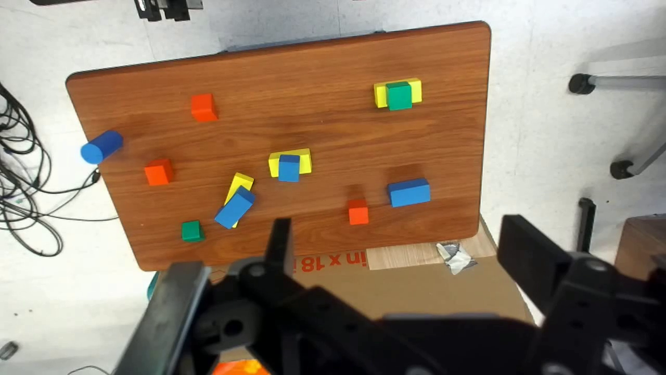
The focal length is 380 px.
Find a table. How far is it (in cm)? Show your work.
Pixel: (333, 114)
Endpoints: (101, 174), (484, 128)
Size in the image = sqrt((484 - 101)^2 + (174 - 128)^2) = 386 px
Physical size ≈ 58.6 cm
Distance from the camera = focal length * physical size / size in the image = 380 * 58.6 / 386 = 57.7 cm
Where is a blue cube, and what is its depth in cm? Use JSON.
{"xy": [289, 169], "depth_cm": 52.0}
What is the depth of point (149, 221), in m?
0.63
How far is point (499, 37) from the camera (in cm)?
113.5
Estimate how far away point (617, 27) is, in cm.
112.3
